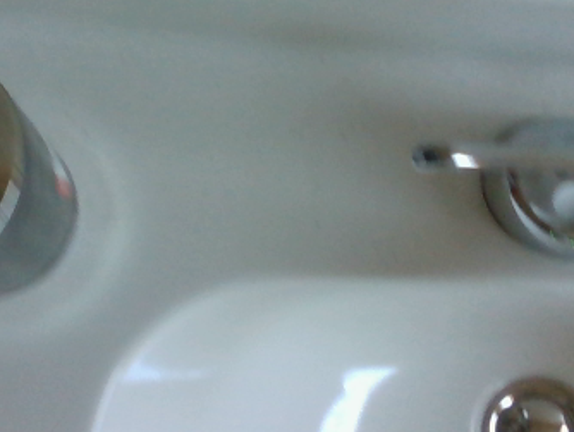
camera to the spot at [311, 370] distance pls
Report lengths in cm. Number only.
39
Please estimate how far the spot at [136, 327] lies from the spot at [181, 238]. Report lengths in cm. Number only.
4
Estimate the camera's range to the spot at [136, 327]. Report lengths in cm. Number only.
37
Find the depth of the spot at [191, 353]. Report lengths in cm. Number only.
37
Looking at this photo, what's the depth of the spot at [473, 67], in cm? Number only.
38
